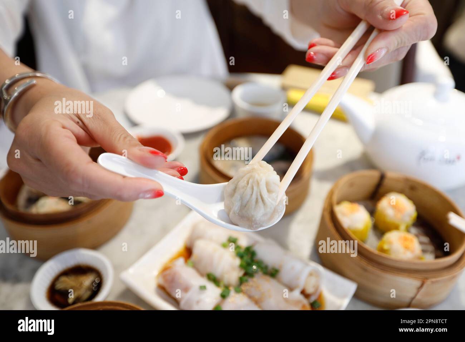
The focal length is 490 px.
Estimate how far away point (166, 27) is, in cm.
70.0
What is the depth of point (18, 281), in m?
0.462
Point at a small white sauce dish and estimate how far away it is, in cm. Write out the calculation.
Location: (63, 264)
Endpoints: (31, 288), (109, 261)
Size in the image = √((109 − 31)² + (288 − 261)²) = 83 px
True size ≈ 7.7 cm
Distance = focal length × true size ÷ size in the image = 490 × 7.7 ÷ 83 = 45.5 cm
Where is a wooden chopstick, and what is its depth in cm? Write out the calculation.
Location: (325, 115)
Endpoints: (277, 198), (378, 30)
Size in the image = √((378 − 277)² + (198 − 30)²) = 196 px
True size ≈ 14.9 cm
Distance = focal length × true size ÷ size in the image = 490 × 14.9 ÷ 196 = 37.2 cm
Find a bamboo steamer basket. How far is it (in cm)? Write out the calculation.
Location: (265, 131)
Endpoints: (204, 137), (311, 173)
Size in the image = √((311 − 204)² + (173 − 137)²) = 113 px
True size ≈ 12.9 cm
Distance = focal length × true size ÷ size in the image = 490 × 12.9 ÷ 113 = 55.9 cm
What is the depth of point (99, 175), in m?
0.326
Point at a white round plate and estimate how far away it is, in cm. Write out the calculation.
Location: (179, 103)
Endpoints: (125, 103), (230, 103)
Size in the image = 230 − 125 = 105 px
True size ≈ 14.8 cm
Distance = focal length × true size ÷ size in the image = 490 × 14.8 ÷ 105 = 69.1 cm
